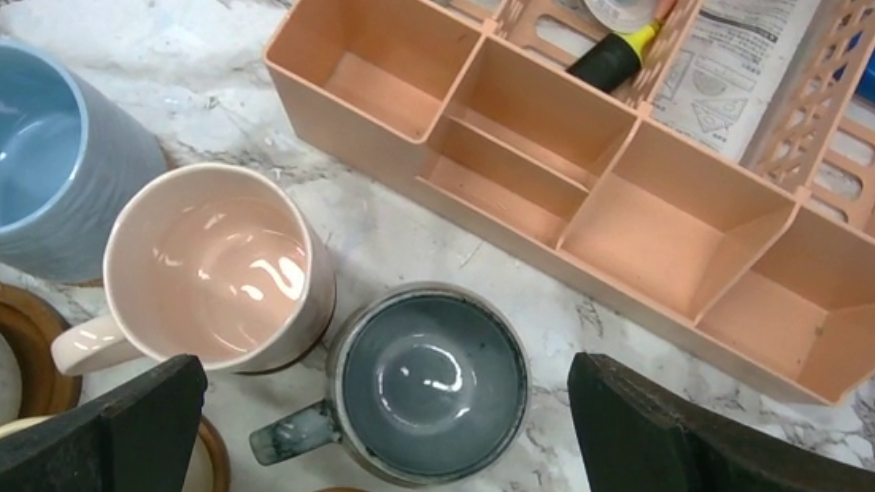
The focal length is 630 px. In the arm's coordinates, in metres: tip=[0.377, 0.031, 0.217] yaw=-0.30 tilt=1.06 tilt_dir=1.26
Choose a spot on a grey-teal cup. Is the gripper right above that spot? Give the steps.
Grey-teal cup: at (427, 365)
Going straight down, the gripper lands at: (387, 384)
Error right in the image ≈ 0.021 m
Error up in the image ≈ 0.010 m
Image right, in the arm's axes = (cos(yaw), sin(yaw)) = (cos(-0.30), sin(-0.30)) = (0.955, -0.296)
Image up, in the arm's axes = (-sin(yaw), cos(yaw)) = (0.296, 0.955)
Move = error right × image right + error up × image up = 0.021 × (0.955, -0.296) + 0.010 × (0.296, 0.955) = (0.023, 0.003) m
New position = tip + move = (0.377, 0.031) + (0.023, 0.003) = (0.400, 0.034) m
Length of the move = √(0.023² + 0.003²) = 0.023 m
Lined up (within 0.02 m)? 0.023 ≥ 0.02, so no
